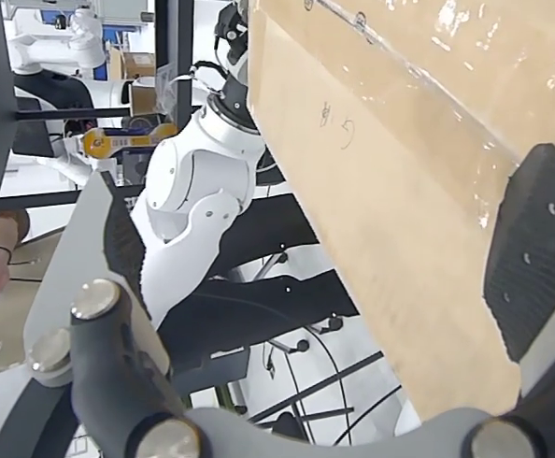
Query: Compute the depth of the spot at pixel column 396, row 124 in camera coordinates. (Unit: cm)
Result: approx. 17.0 cm
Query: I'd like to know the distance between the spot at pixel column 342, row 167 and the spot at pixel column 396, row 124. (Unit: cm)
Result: approx. 5.1 cm
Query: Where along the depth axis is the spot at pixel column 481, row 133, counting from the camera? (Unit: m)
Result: approx. 0.128 m
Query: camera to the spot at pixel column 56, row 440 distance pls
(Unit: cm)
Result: approx. 8.5 cm
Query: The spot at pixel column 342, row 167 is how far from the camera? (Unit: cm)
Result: approx. 21.8 cm
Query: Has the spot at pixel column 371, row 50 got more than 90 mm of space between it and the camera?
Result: yep
